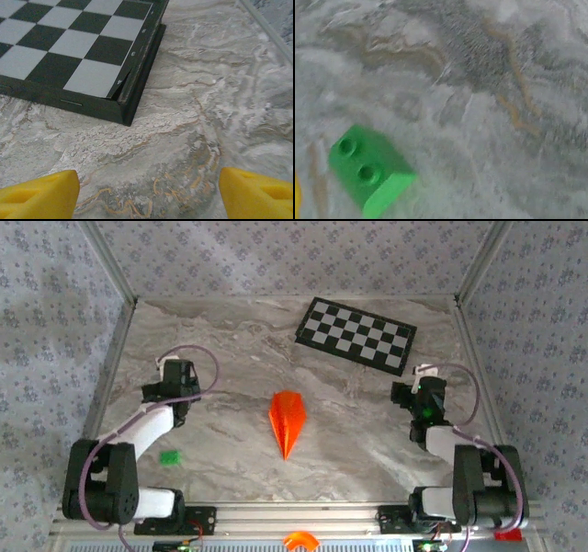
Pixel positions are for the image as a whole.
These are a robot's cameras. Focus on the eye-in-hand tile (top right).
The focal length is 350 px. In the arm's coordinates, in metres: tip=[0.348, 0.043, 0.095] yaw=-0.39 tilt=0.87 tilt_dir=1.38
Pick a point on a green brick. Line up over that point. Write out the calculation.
Green brick: pixel (370, 171)
Spot straight below the gripper: (503, 198)
Offset right in the picture ≈ -0.054 m
Offset up in the picture ≈ 0.010 m
Picture right, in the arm's axes = (cos(yaw), sin(yaw)) = (cos(-0.39), sin(-0.39)) = (0.925, -0.380)
Picture up, in the arm's axes = (-sin(yaw), cos(yaw)) = (0.380, 0.925)
Move = offset right × picture right + offset up × picture up = -0.054 × (0.925, -0.380) + 0.010 × (0.380, 0.925) = (-0.046, 0.030) m
Goal = tip + move = (0.348, 0.043) + (-0.046, 0.030) = (0.302, 0.073) m
Distance to move = √((-0.046)² + 0.030²) = 0.055 m
Already lined up (within 0.02 m)? 0.055 ≥ 0.02, so no
